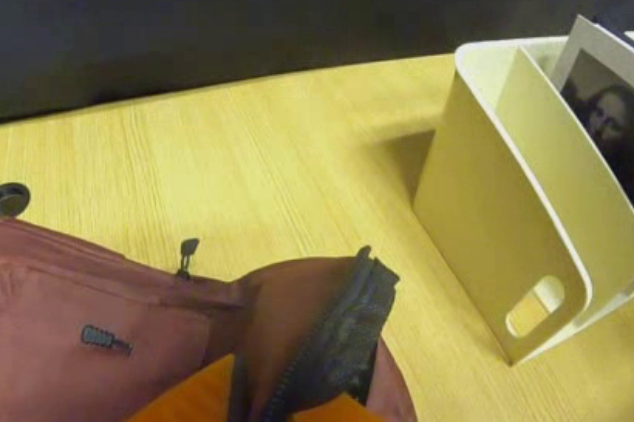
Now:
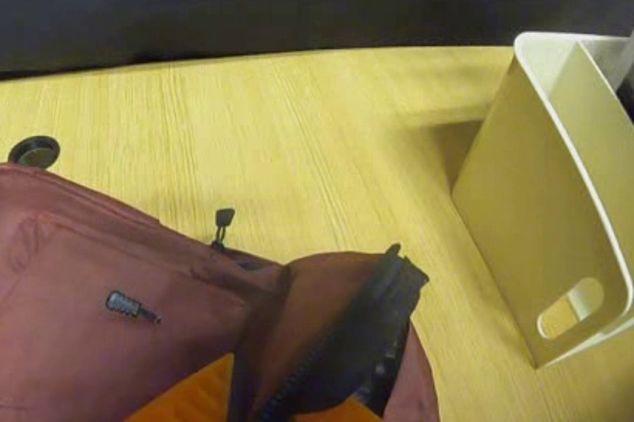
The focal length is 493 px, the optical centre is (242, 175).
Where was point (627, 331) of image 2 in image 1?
[599, 321]
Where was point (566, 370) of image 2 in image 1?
[542, 365]
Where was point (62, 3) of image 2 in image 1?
[18, 50]
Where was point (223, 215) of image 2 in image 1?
[188, 245]
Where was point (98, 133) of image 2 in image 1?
[65, 176]
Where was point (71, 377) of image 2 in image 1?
[58, 409]
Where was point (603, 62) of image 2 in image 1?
[545, 64]
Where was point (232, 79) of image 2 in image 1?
[189, 111]
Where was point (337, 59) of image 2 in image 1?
[290, 83]
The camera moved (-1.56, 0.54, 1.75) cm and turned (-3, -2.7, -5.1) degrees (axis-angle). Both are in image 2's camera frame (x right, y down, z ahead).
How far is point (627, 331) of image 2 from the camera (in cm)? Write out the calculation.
In image 1: (599, 321)
Lens distortion: too large to triangulate
Depth ~ 36.8 cm
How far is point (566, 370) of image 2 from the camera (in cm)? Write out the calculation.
In image 1: (542, 365)
Lens distortion: too large to triangulate
Depth ~ 35.0 cm
